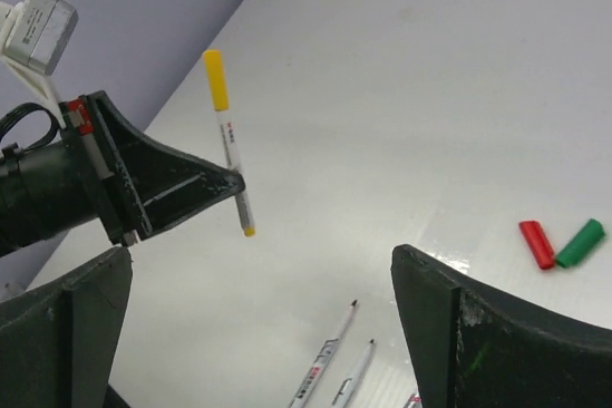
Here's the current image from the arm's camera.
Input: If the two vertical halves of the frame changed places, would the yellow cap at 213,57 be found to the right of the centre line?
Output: Yes.
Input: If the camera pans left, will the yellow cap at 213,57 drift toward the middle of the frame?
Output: Yes.
